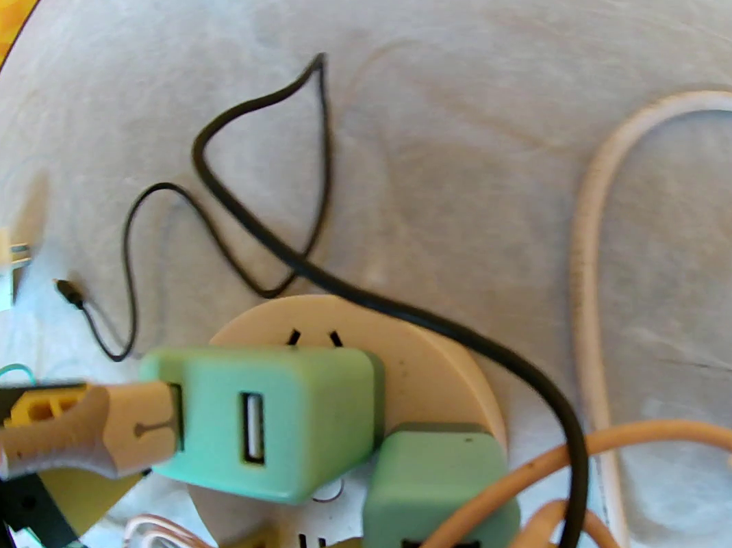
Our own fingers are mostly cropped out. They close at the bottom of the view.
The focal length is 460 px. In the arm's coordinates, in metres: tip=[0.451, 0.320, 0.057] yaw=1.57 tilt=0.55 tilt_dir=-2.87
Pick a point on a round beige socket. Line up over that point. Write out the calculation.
Round beige socket: pixel (435, 383)
Going straight down, the gripper lands at: (438, 542)
Gap right in the image ≈ -0.003 m
Gap up in the image ≈ 0.034 m
Image right, in the arm's axes = (cos(yaw), sin(yaw)) = (cos(1.57), sin(1.57)) = (0.001, 1.000)
Image up, in the arm's axes = (-sin(yaw), cos(yaw)) = (-1.000, 0.001)
Move = gap right * image right + gap up * image up = -0.003 * (0.001, 1.000) + 0.034 * (-1.000, 0.001) = (-0.034, -0.003) m
New position = tip + move = (0.451, 0.320) + (-0.034, -0.003) = (0.417, 0.317) m
Length of the move = sqrt((-0.034)^2 + (-0.003)^2) = 0.034 m
Lined up to begin with (within 0.02 m)? 0.034 >= 0.02, so no
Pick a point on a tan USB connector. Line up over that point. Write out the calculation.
Tan USB connector: pixel (73, 432)
Going straight down, the gripper lands at: (438, 542)
Gap right in the image ≈ -0.059 m
Gap up in the image ≈ 0.027 m
Image right, in the arm's axes = (cos(yaw), sin(yaw)) = (cos(1.57), sin(1.57)) = (0.001, 1.000)
Image up, in the arm's axes = (-sin(yaw), cos(yaw)) = (-1.000, 0.001)
Move = gap right * image right + gap up * image up = -0.059 * (0.001, 1.000) + 0.027 * (-1.000, 0.001) = (-0.027, -0.059) m
New position = tip + move = (0.451, 0.320) + (-0.027, -0.059) = (0.424, 0.261) m
Length of the move = sqrt((-0.027)^2 + (-0.059)^2) = 0.065 m
Lined up to begin with (within 0.02 m)? 0.065 >= 0.02, so no
